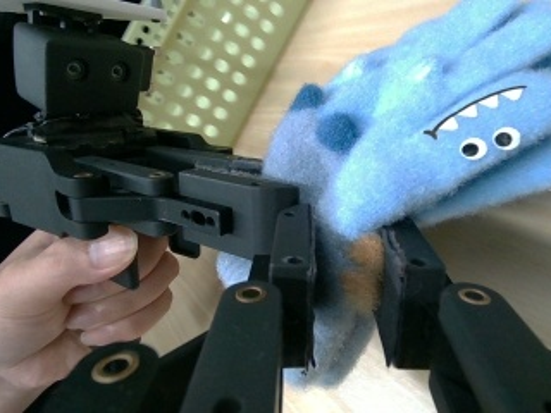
more distant of the spot at x=391, y=217 / the spot at x=128, y=252 ... The spot at x=128, y=252.
distance from camera to the spot at x=422, y=389 ... 118 millimeters.
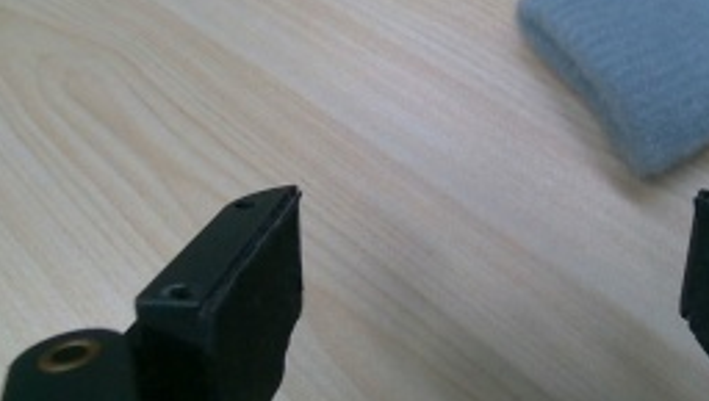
more distant of the spot at x=67, y=385 / the spot at x=364, y=197 ... The spot at x=364, y=197.
distance from camera to the spot at x=378, y=388 ... 127 millimeters.
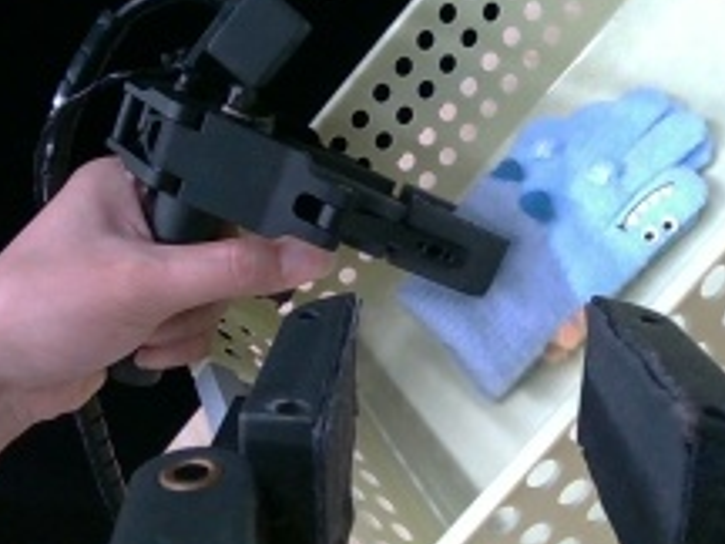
more distant of the spot at x=619, y=233 / the spot at x=642, y=428 ... The spot at x=619, y=233.
distance from camera to the spot at x=605, y=136 ... 287 millimeters.
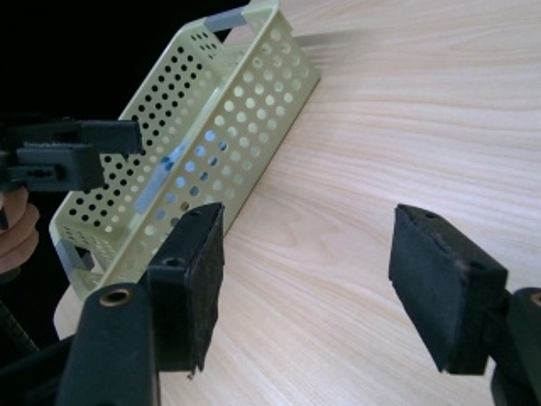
more distant of the spot at x=245, y=44 / the spot at x=443, y=70 ... The spot at x=245, y=44.
distance from camera to the spot at x=222, y=335 ... 287 millimeters.
